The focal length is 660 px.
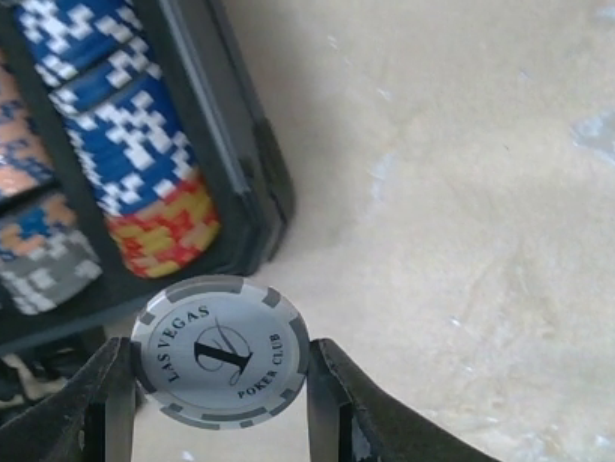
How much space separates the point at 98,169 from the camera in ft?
0.700

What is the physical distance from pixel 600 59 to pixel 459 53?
0.044 m

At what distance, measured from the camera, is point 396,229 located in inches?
10.12

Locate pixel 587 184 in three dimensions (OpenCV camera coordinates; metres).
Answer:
(0.094, -0.015, 0.237)

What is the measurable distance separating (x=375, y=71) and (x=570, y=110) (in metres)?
0.067

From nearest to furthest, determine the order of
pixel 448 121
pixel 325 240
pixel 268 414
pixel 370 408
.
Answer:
1. pixel 370 408
2. pixel 268 414
3. pixel 448 121
4. pixel 325 240

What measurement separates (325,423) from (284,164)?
0.154m

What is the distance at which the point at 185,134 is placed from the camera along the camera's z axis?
8.49 inches

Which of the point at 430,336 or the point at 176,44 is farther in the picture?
the point at 430,336

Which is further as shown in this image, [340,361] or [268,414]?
[268,414]

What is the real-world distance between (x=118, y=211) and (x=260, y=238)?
0.049 metres

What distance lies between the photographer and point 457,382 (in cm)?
26.4

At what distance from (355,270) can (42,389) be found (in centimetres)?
15.7

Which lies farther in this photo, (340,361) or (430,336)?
(430,336)

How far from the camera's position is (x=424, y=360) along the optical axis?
0.871ft

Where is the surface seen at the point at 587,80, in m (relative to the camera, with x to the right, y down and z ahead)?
(0.091, -0.049, 0.230)

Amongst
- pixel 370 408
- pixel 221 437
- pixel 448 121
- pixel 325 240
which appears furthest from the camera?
pixel 221 437

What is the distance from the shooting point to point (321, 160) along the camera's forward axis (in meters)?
0.258

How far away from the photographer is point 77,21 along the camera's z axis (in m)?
0.199

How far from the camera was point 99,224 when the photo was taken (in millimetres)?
230

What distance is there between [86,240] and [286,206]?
74mm

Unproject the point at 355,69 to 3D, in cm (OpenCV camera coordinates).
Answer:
(1.7, -5.8, 24.8)

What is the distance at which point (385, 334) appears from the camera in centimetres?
26.7
